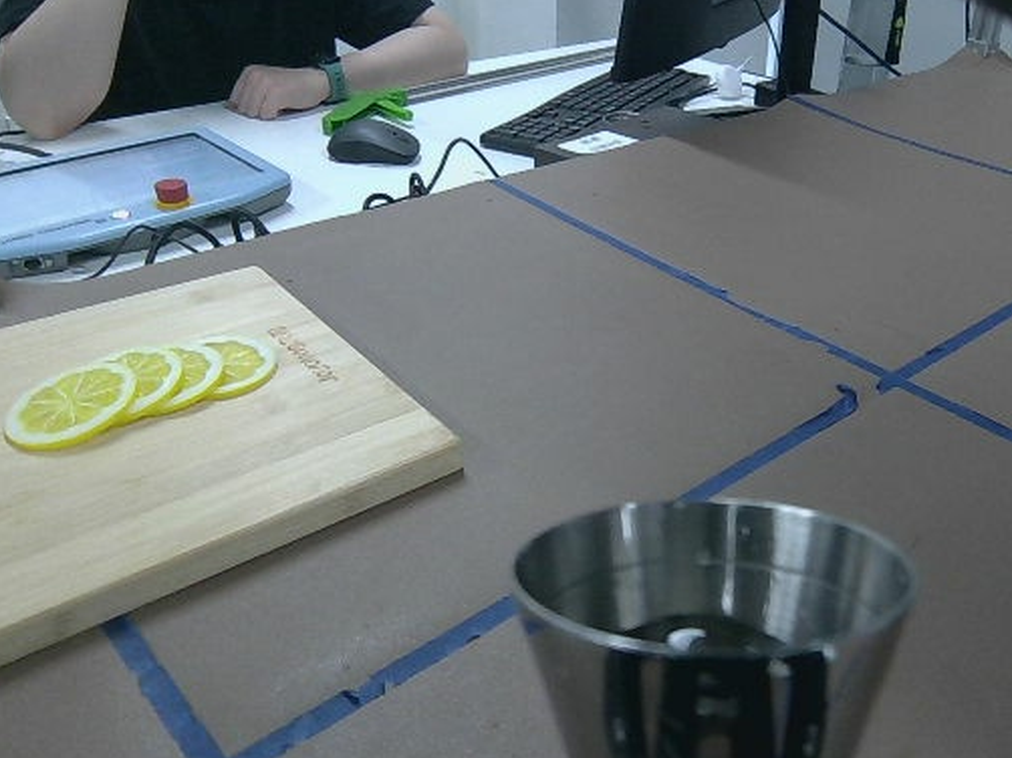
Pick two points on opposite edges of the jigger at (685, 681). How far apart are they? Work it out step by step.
True size ~ 3.6 cm
Opposite edges: (545, 681), (879, 681)
Size in the image = 879 - 545 = 334 px
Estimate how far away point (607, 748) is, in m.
0.100
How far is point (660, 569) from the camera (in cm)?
13.4
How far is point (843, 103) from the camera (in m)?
1.035
